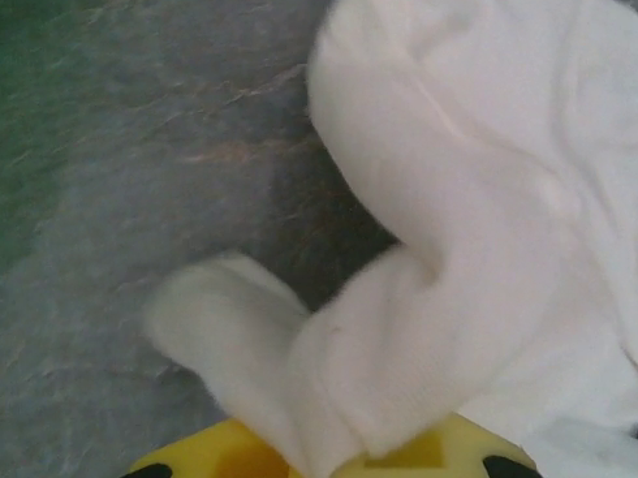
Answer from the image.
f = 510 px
the white cloth @ (552, 169) distance along gripper axis = 19.2 centimeters
the white cloth @ (552, 169) lateral offset = 12.1 centimeters to the right
